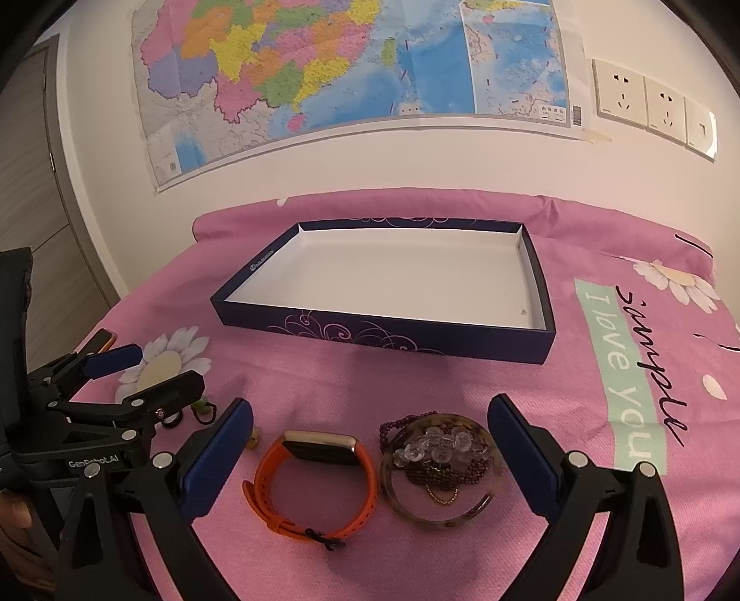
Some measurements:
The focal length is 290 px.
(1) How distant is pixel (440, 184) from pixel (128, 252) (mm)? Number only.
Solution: 1178
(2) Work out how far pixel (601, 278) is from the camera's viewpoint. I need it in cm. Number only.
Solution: 24
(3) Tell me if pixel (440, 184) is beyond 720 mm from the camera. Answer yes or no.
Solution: No
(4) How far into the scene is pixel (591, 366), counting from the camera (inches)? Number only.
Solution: 6
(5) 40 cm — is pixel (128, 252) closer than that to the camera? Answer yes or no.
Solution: No
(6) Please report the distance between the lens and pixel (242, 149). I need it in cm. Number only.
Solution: 46
